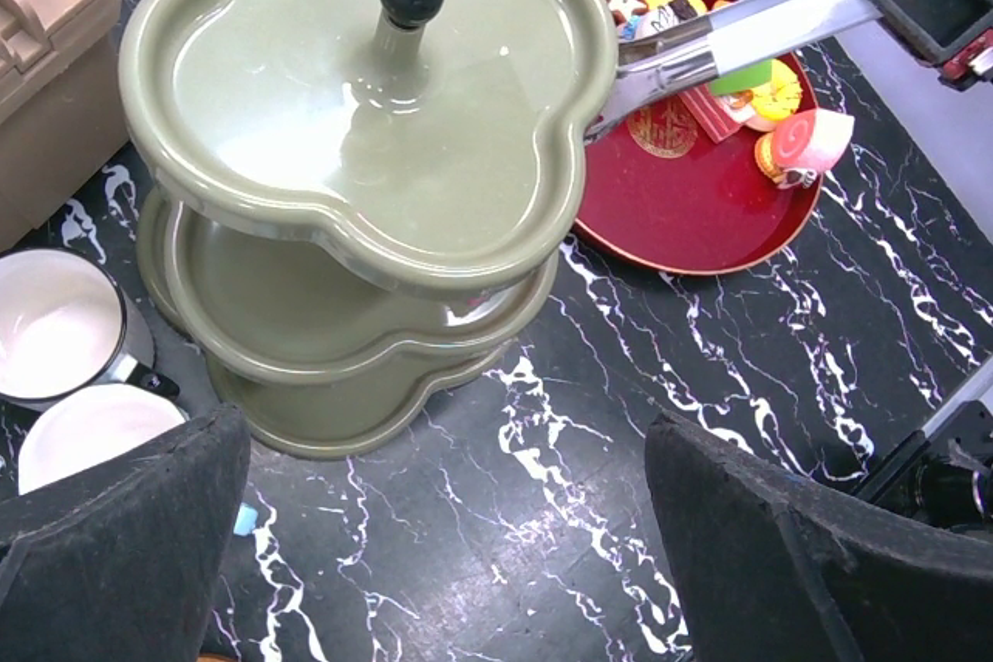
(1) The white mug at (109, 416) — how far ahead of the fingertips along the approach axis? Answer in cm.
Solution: About 10.5 cm, forward only.
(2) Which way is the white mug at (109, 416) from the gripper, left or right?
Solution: Left, judging by the image.
